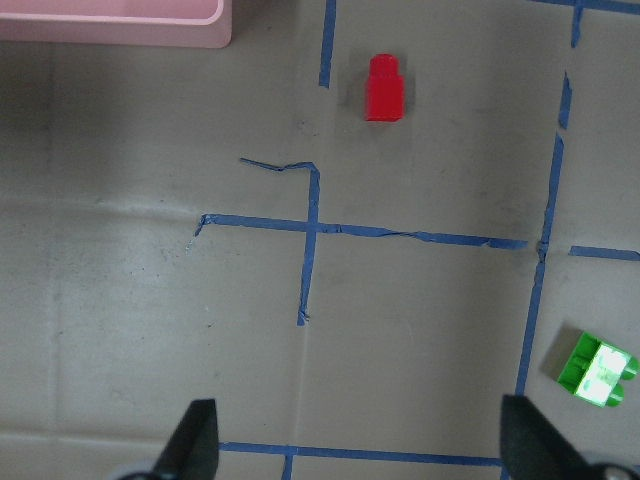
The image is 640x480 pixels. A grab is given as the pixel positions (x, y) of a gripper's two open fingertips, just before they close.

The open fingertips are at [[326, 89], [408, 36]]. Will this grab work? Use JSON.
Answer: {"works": false, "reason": "slips"}

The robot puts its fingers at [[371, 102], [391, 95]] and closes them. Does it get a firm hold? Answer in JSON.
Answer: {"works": false, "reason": "too_narrow"}

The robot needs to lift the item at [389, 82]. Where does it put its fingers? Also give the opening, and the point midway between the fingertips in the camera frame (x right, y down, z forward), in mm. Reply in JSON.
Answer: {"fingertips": [[353, 89], [409, 90]], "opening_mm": 54, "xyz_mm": [56, -142, 439]}

